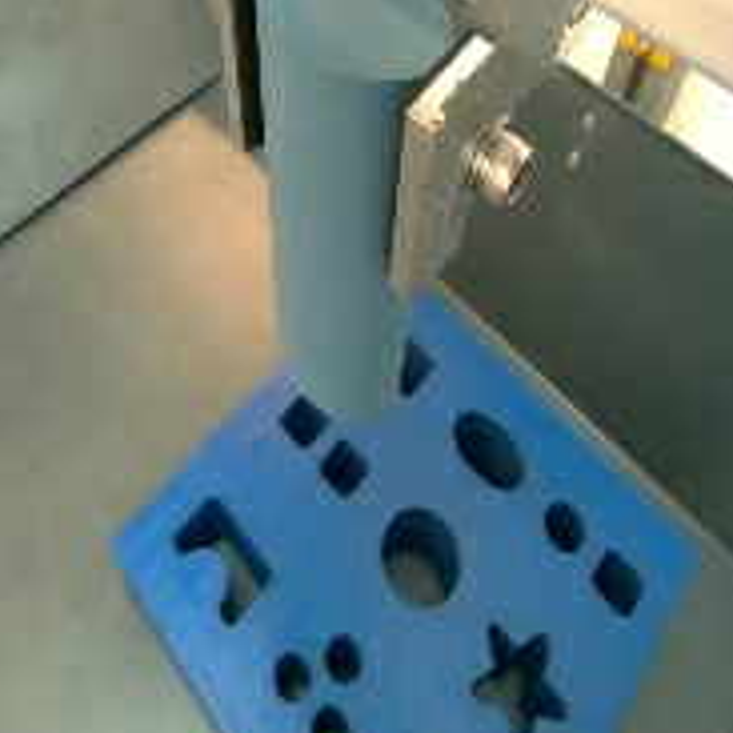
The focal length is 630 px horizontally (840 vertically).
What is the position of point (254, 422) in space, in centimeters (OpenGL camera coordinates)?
(-6.9, -2.5, -37.8)

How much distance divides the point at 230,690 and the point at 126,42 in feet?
1.421

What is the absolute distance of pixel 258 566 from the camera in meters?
0.358

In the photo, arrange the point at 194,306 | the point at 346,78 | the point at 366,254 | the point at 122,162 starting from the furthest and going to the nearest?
1. the point at 122,162
2. the point at 194,306
3. the point at 366,254
4. the point at 346,78

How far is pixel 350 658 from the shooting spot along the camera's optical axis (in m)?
0.344

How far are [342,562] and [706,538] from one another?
0.245 meters

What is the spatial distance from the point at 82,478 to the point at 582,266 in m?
0.349

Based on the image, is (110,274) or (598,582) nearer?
(598,582)

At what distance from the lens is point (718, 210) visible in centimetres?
35.9

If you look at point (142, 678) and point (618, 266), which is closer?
point (142, 678)

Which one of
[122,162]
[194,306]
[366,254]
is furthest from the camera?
[122,162]

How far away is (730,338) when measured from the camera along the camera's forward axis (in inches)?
14.95

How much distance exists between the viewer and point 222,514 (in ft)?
1.195

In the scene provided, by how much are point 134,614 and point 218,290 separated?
0.193 m

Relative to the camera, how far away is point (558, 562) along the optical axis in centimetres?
35.9

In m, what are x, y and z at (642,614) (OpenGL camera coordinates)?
(0.145, -0.098, -0.351)

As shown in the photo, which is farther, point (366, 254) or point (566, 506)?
point (566, 506)

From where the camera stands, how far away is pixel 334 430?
0.380 meters

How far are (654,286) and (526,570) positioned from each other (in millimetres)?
155

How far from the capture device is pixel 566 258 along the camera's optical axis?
1.403 feet

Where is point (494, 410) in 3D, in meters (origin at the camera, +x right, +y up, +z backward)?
(0.078, -0.020, -0.397)

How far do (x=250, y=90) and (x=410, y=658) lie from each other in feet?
0.831

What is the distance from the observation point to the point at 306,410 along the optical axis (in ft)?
1.305
